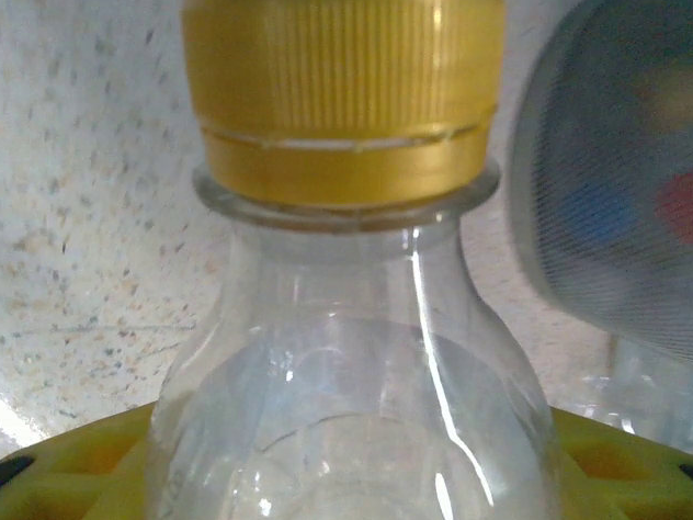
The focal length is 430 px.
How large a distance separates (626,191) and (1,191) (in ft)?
0.759

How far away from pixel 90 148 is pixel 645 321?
247 mm

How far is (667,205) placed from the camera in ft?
0.542

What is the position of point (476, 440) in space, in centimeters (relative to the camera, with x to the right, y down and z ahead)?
(2.1, 2.8, 6.7)

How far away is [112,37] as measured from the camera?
0.452 ft

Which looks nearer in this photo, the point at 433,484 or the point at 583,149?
the point at 433,484

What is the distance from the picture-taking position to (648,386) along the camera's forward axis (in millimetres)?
307

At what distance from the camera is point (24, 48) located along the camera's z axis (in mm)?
128

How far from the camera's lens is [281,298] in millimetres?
73

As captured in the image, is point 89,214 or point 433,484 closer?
point 433,484

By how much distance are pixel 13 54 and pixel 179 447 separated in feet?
0.431

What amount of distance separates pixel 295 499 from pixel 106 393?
131mm

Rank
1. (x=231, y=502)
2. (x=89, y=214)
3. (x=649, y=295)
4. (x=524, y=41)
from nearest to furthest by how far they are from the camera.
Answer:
(x=231, y=502) < (x=89, y=214) < (x=649, y=295) < (x=524, y=41)

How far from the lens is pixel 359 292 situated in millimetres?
72

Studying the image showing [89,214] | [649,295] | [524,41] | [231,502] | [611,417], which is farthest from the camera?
[611,417]

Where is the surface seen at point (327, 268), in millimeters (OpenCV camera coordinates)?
(-3, 1, 72)

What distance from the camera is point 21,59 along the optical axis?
0.128 meters

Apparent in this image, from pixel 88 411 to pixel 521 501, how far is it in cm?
15.6

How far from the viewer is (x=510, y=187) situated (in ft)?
0.789

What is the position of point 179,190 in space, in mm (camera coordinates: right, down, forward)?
(-62, -26, 158)

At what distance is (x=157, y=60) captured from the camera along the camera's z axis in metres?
0.145

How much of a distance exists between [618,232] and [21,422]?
0.249 meters

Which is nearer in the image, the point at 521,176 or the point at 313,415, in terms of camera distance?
the point at 313,415
